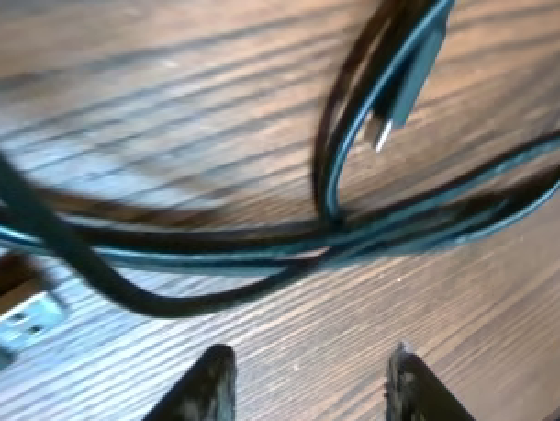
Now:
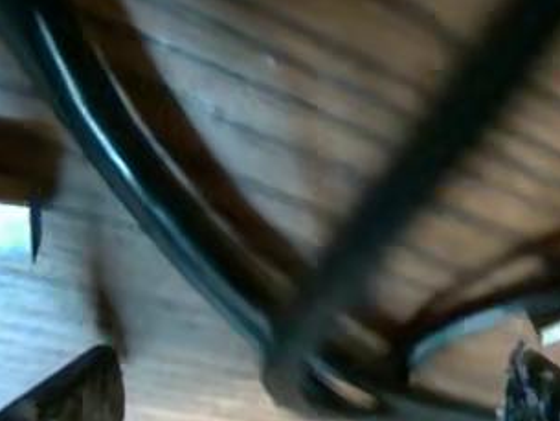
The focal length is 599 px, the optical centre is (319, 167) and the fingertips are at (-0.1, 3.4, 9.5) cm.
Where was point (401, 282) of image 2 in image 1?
[282, 175]
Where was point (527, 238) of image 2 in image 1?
[326, 96]
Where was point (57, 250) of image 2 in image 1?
[81, 302]
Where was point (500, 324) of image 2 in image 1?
[346, 159]
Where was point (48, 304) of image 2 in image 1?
[104, 333]
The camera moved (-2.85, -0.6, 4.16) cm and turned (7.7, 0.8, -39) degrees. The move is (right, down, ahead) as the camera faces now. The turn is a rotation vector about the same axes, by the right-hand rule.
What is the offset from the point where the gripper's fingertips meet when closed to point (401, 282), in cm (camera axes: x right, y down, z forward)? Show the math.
Match in image 1: (282, 175)
Lens distortion: small
With the camera's turn undone = (282, 175) rotated by (-7.7, -0.8, 39) degrees = (251, 222)
Parallax in x = 251 - 401 = -150 px
Pixels from centre = 251 - 319 = -68 px
Depth = (focal length * move right - pixels from centre * move ahead) / parallax = (599 * (-2.85) - (-68) * 4.16) / (-150) = (-1707.15 - (-282.88)) / (-150) = -1424.27 / (-150) = 9.5 cm
Right of the camera = (x - centre x) * depth / focal length = (401 - 319) * 9.5 / 599 = 1.3 cm
Down from the camera = (y - centre y) * depth / focal length = (282 - 167) * 9.5 / 599 = 1.8 cm
Offset = (right, down, depth) - fingertips = (1.3, 1.8, 9.5) - (-0.1, 3.4, 9.5) = (1.4, -1.6, 0.0) cm
Between the fingers? maybe
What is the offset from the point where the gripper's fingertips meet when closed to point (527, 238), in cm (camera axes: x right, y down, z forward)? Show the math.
Match in image 1: (326, 96)
Lens distortion: small
With the camera's turn undone = (326, 96) rotated by (-7.7, -0.8, 39) degrees = (335, 188)
Parallax in x = 335 - 527 = -192 px
Pixels from centre = 335 - 319 = 16 px
Depth = (focal length * move right - pixels from centre * move ahead) / parallax = (599 * (-2.85) - 16 * 4.16) / (-192) = (-1707.15 - 66.56) / (-192) = -1773.71 / (-192) = 9.2 cm
Right of the camera = (x - centre x) * depth / focal length = (527 - 319) * 9.2 / 599 = 3.2 cm
Down from the camera = (y - centre y) * depth / focal length = (238 - 167) * 9.2 / 599 = 1.1 cm
Offset = (right, down, depth) - fingertips = (3.2, 1.1, 9.2) - (-0.1, 3.4, 9.5) = (3.3, -2.3, -0.3) cm
Between the fingers? no
